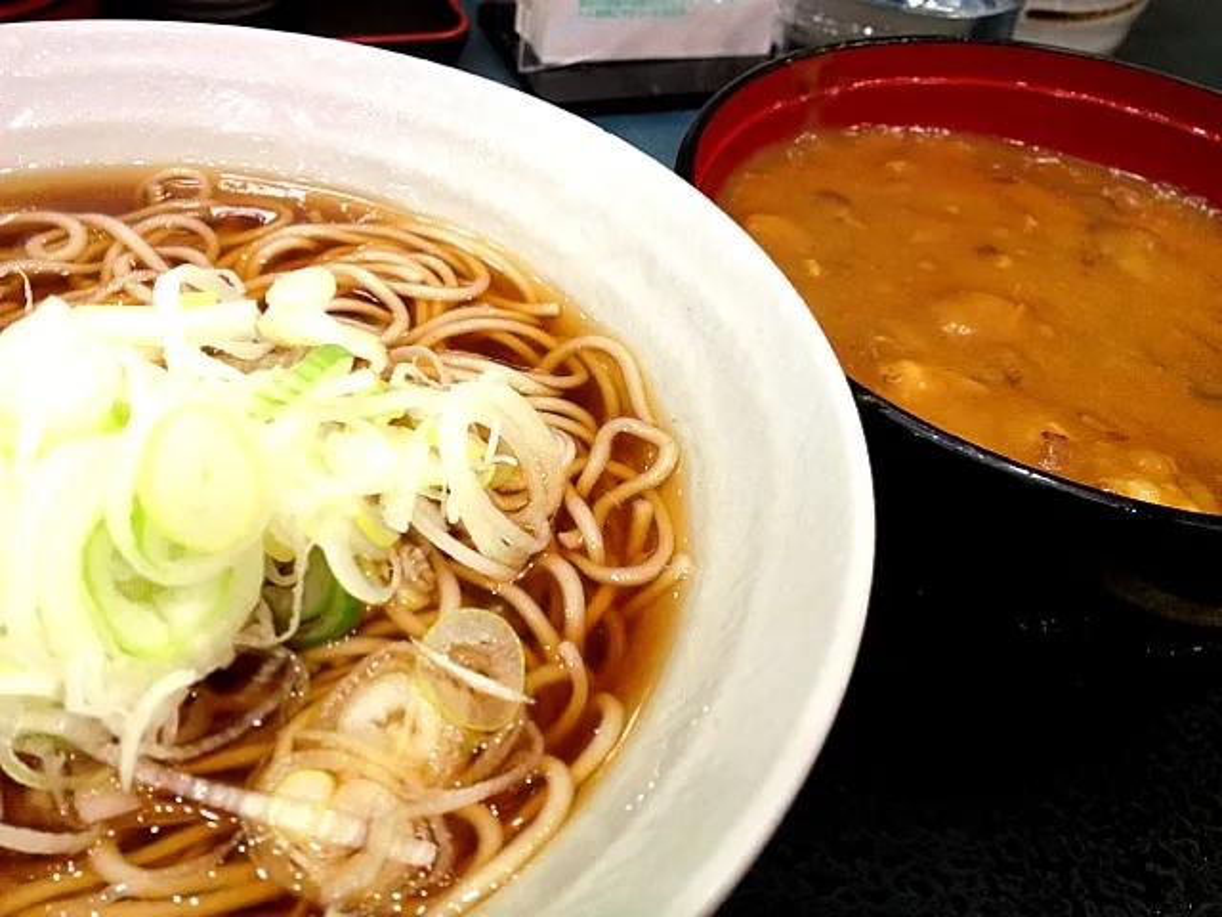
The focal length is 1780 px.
1. Looking at this photo, what's the depth of the sliced green onion at <474, 669> (cm)? A rough figure will do. Spell it out.
Thirty centimetres.
2. Let's figure out how wide the sliced green onion at <474, 669> is. (Unit: cm) A rough figure will do. Spell it out.
Two centimetres.
